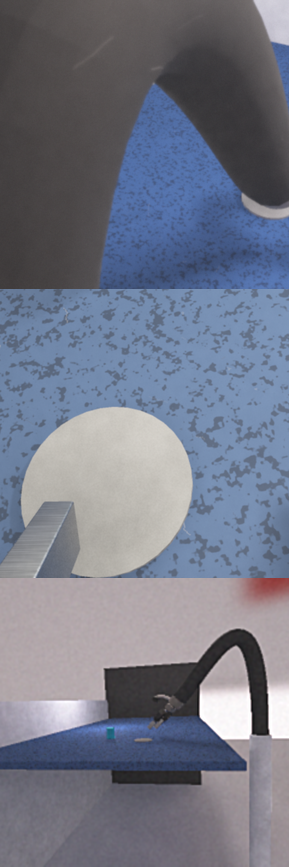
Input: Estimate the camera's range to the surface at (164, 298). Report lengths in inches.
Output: 9.3 in
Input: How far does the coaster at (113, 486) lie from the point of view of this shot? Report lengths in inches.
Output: 7.4 in
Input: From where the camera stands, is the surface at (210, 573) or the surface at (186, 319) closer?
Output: the surface at (210, 573)
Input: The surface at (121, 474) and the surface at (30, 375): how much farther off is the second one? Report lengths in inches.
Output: 1.6 in
